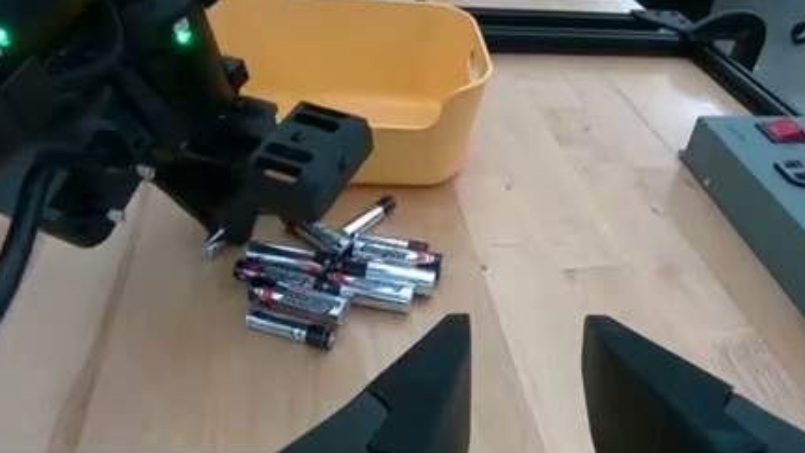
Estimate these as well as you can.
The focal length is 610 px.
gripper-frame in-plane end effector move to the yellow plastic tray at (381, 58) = Left by 82 millimetres, up by 17 millimetres.
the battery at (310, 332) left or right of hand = Left.
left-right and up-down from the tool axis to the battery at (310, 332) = Left by 88 millimetres, down by 89 millimetres.
